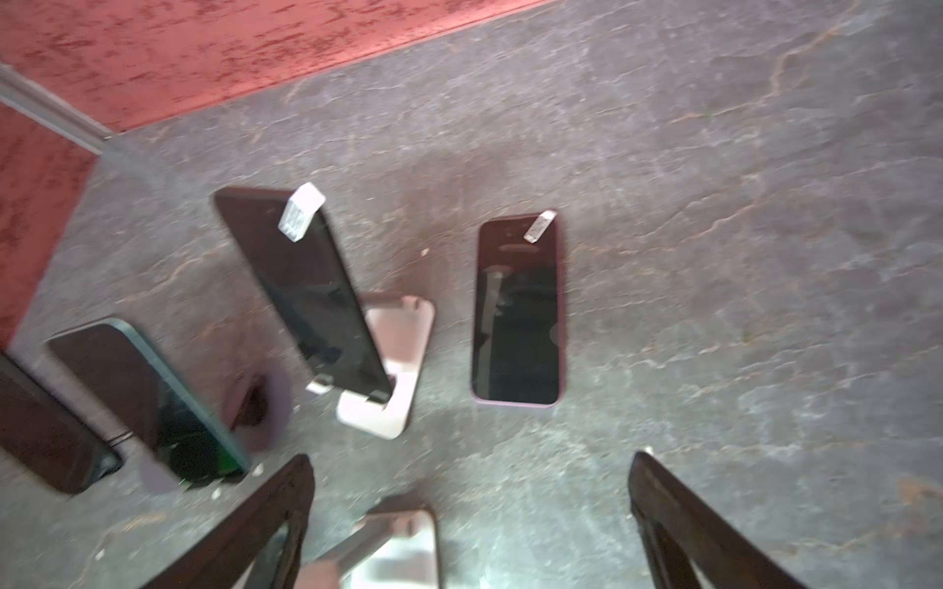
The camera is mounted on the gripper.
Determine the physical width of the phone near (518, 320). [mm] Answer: Close to 70 millimeters.
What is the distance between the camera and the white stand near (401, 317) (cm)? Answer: The depth is 30.2 centimeters.
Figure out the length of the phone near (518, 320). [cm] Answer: I'd guess 14.8 centimeters.
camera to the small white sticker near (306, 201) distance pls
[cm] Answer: Close to 14.6 centimeters.
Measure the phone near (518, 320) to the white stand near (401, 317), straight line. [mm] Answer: Best guess: 108 millimeters.
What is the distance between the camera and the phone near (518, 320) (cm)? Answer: 26.7 centimeters.
